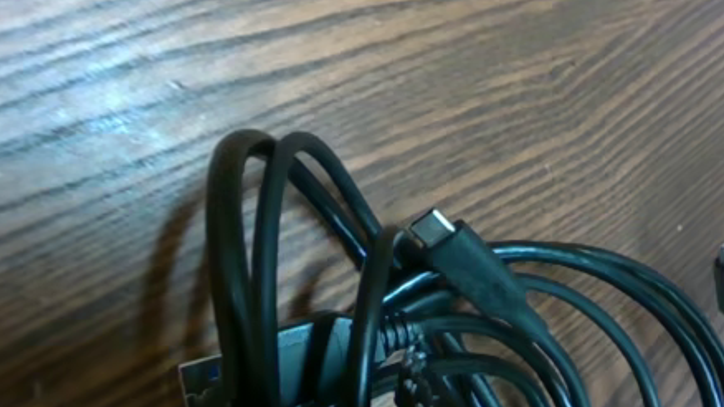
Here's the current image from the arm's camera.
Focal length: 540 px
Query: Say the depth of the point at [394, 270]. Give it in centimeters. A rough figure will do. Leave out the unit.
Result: 13
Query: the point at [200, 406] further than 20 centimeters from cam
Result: no
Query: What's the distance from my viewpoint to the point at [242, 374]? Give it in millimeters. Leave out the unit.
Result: 83
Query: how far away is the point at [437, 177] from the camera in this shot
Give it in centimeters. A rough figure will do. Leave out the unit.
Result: 14
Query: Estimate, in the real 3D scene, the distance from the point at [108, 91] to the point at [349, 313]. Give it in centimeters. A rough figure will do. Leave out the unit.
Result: 7
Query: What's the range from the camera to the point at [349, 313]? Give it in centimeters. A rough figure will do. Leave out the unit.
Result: 13
